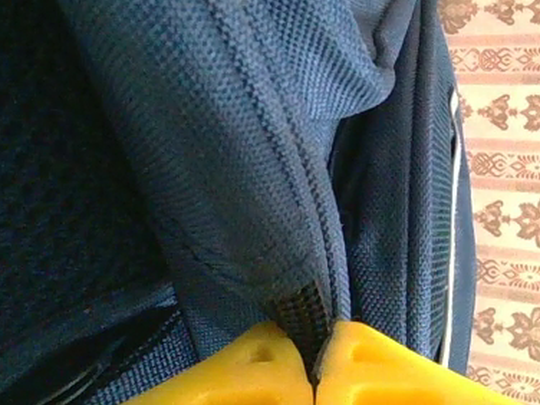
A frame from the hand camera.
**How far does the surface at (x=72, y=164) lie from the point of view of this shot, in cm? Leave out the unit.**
9.2

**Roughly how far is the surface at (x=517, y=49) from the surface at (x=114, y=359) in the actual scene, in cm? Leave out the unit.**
72.9

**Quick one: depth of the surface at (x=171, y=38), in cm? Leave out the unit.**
6.9

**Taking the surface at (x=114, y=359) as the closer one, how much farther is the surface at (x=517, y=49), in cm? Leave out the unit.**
59.3

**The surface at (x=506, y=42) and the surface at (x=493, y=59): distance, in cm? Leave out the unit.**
2.8

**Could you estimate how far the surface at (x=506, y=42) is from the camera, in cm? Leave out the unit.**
71.0

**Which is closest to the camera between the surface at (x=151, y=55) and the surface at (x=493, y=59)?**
surface at (x=151, y=55)

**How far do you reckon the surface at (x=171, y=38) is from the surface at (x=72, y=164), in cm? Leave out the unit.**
3.3

